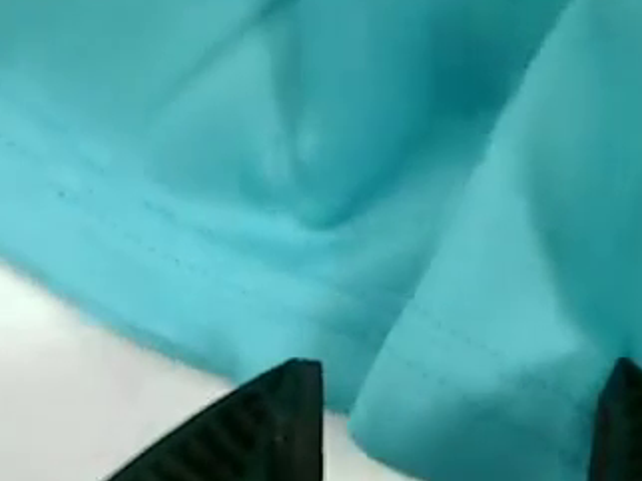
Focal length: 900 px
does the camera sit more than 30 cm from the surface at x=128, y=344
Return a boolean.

false

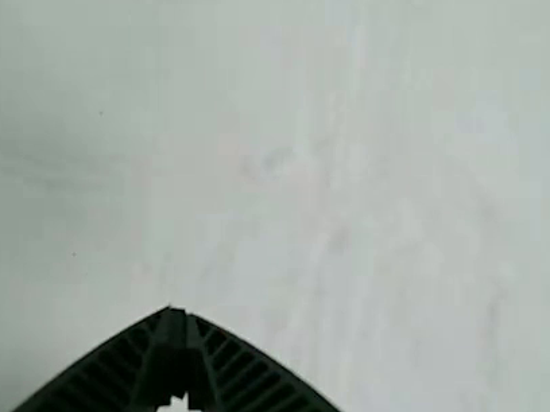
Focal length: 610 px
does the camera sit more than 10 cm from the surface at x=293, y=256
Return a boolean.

true

